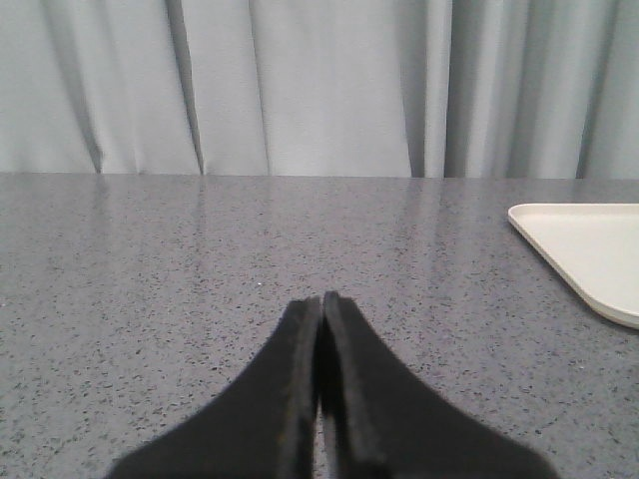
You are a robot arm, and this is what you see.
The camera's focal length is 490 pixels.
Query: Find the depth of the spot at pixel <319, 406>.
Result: 106 millimeters.
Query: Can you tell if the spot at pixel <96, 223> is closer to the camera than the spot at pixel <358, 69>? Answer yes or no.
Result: Yes.
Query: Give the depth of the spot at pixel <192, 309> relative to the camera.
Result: 324 millimeters.
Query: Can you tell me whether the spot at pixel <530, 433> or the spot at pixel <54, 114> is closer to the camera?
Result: The spot at pixel <530, 433>.
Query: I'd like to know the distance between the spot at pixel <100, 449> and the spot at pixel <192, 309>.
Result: 118 millimeters.
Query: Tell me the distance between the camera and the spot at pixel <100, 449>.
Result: 213 millimeters.
